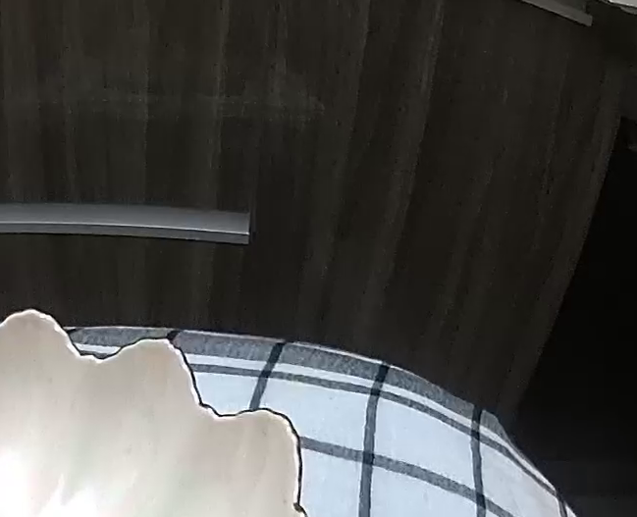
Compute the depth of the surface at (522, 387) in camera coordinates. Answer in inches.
The surface at (522, 387) sits about 31.6 inches away.

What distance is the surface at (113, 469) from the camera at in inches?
Close to 8.7 inches.

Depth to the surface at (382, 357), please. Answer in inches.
Roughly 31.3 inches.

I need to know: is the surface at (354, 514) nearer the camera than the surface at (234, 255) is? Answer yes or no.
Yes.

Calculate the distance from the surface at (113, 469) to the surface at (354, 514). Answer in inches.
Somewhere around 4.3 inches.

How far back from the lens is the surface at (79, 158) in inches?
Looks like 24.9 inches.

